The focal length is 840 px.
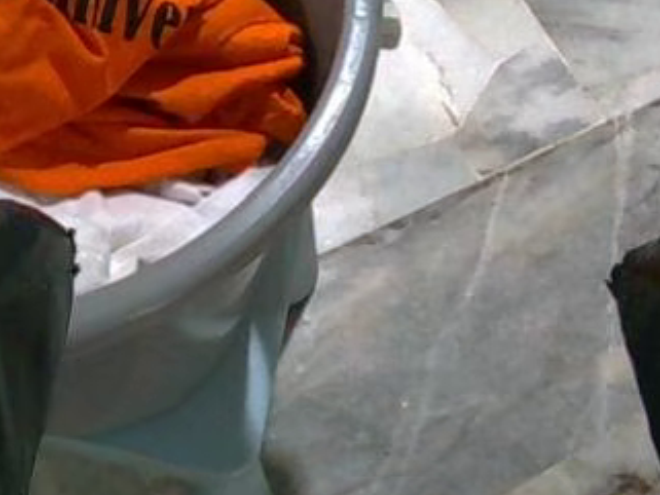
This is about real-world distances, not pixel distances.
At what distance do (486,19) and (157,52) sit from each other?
31.31 inches

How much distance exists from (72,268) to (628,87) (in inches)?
40.27

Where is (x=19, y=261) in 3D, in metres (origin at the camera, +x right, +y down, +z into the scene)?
(-0.032, 0.002, 0.083)

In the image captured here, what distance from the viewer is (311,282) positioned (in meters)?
0.870

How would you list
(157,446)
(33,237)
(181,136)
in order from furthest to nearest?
1. (157,446)
2. (181,136)
3. (33,237)

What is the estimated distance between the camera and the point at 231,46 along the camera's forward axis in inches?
13.42

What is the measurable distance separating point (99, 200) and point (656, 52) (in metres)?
0.920

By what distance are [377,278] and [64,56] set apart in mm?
627

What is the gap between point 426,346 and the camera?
2.859 feet

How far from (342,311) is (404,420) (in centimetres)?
12.7

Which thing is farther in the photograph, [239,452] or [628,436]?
[628,436]

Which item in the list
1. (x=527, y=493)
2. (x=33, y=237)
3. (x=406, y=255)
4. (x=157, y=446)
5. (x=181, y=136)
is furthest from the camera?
(x=406, y=255)

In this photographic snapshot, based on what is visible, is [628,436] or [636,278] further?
[628,436]

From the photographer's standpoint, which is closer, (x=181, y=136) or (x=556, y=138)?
(x=181, y=136)

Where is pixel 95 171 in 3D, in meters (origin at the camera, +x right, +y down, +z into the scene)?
(-0.089, -0.028, 0.309)

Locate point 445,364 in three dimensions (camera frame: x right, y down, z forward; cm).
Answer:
(11.8, 12.2, 86.6)

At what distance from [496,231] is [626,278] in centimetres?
84.5

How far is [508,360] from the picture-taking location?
2.873ft

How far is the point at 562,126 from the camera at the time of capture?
3.266 feet

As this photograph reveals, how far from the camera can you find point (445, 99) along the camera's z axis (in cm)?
99.3

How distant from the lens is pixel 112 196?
1.021 feet

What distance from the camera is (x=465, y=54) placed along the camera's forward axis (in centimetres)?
102.0

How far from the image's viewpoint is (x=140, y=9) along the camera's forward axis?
0.992ft
